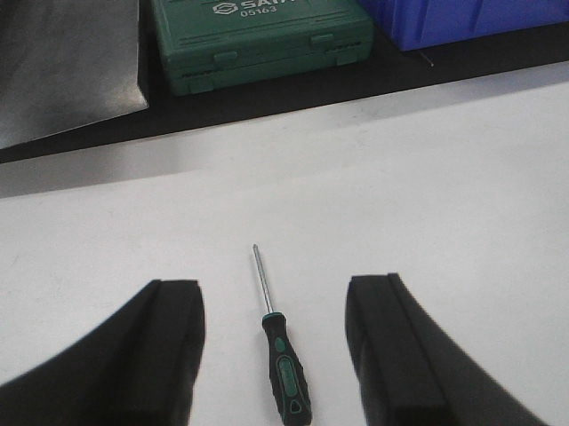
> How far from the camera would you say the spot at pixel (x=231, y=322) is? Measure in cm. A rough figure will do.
It's roughly 47 cm from the lens.
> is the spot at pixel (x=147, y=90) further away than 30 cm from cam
Yes.
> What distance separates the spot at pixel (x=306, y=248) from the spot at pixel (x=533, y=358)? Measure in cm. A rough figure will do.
Approximately 25 cm.
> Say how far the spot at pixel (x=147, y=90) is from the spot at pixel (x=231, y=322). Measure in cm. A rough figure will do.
Close to 34 cm.
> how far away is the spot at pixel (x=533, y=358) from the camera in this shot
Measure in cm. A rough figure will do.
43 cm, roughly.
